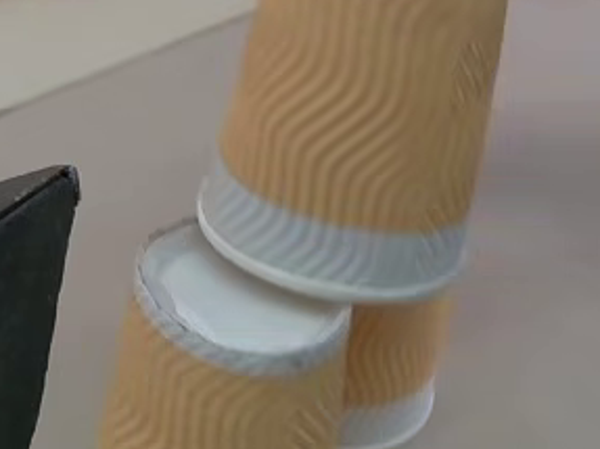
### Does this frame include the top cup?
yes

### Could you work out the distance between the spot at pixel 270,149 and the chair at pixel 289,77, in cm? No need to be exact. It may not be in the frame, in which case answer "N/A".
N/A

